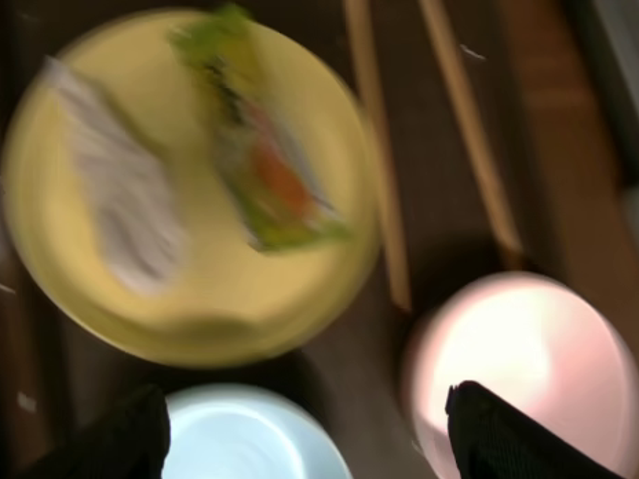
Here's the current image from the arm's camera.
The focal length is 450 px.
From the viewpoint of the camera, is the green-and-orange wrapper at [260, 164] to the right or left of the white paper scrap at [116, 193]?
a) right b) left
a)
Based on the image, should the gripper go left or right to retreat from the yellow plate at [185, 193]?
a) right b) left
a)
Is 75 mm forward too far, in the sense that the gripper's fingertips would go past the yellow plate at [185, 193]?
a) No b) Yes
a)
